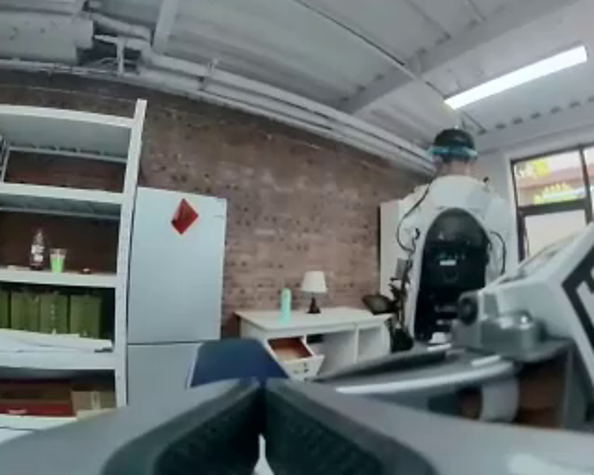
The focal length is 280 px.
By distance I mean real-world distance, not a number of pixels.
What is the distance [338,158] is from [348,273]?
1222 millimetres

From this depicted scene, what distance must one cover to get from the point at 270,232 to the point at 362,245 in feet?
3.766

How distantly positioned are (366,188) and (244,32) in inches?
80.25

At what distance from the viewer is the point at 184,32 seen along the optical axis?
1.743 meters

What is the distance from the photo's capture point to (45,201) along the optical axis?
1.114 meters

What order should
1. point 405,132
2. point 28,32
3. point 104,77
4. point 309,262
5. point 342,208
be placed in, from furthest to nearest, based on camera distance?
1. point 405,132
2. point 342,208
3. point 309,262
4. point 104,77
5. point 28,32

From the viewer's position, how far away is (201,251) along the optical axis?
1469mm

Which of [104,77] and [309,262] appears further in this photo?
[309,262]

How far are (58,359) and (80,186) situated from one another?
119.0 cm

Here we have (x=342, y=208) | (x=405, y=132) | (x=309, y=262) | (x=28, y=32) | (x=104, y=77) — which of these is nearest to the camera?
(x=28, y=32)

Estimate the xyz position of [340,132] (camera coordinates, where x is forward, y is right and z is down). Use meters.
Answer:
(2.722, 0.448, -1.040)

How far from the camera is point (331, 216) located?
2.846m

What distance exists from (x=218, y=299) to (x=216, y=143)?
1.353 m

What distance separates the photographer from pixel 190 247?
4.699 feet

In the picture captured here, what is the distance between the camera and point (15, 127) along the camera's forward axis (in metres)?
1.052

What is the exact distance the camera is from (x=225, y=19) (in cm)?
168.1

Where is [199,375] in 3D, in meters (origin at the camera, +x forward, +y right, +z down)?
(0.895, -0.337, 0.499)

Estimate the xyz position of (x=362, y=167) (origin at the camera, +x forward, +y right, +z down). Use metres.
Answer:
(3.175, 0.760, -0.792)

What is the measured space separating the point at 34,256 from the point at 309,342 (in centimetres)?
217.0

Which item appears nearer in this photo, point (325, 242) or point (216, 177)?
point (216, 177)

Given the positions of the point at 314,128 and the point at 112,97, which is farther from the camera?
the point at 314,128

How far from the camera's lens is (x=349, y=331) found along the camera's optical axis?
219.9 cm

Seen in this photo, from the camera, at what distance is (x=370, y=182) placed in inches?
126.97
